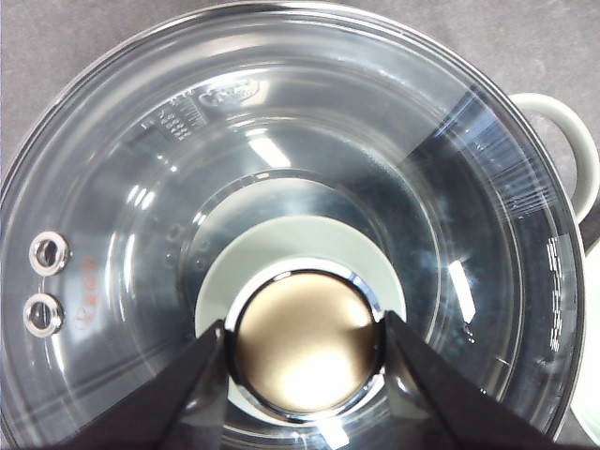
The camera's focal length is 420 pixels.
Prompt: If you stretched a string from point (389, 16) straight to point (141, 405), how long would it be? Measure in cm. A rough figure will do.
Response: 31 cm

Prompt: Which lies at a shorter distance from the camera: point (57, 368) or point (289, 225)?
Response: point (289, 225)

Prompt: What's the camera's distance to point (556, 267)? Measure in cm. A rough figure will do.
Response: 18 cm

